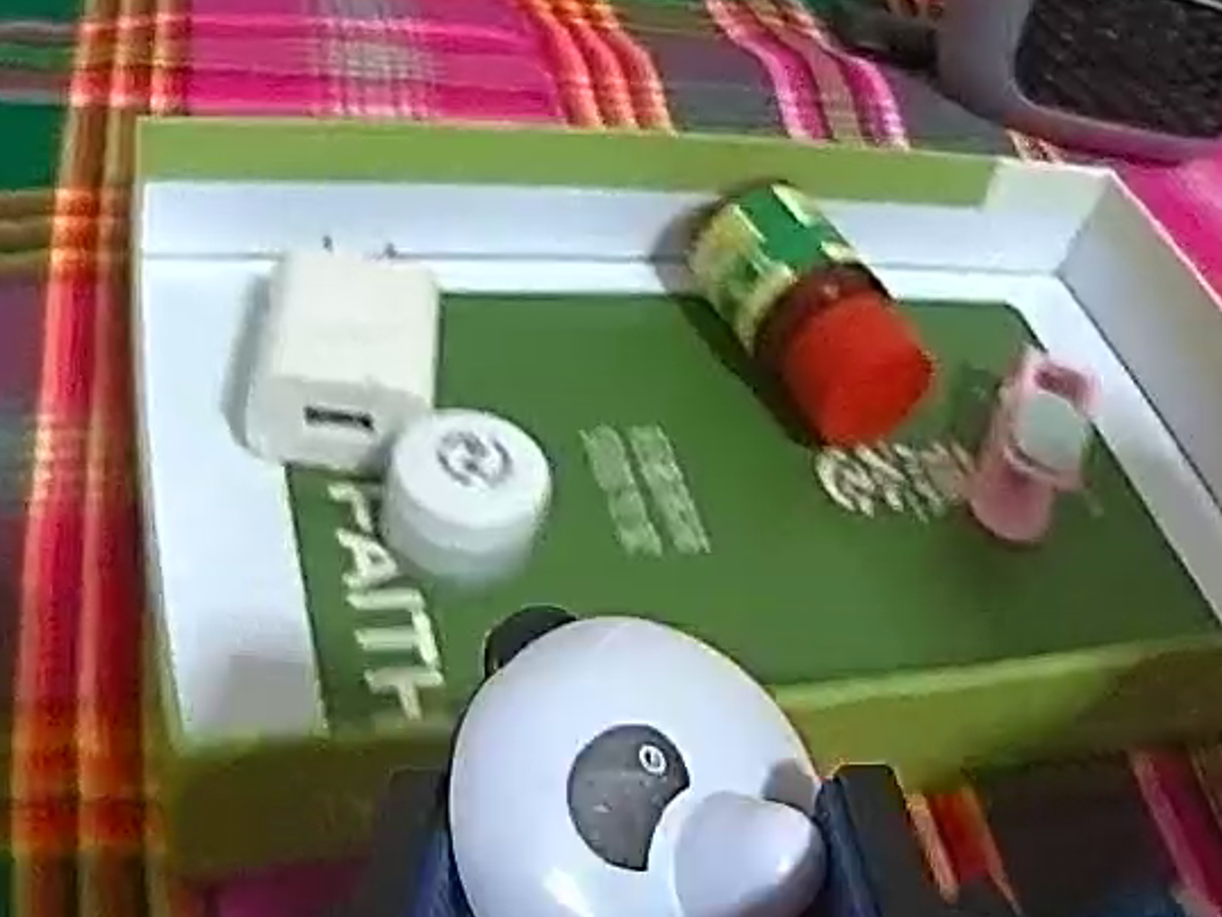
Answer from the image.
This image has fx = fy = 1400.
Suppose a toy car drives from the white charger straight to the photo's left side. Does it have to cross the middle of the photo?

no

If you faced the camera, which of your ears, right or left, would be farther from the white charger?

left

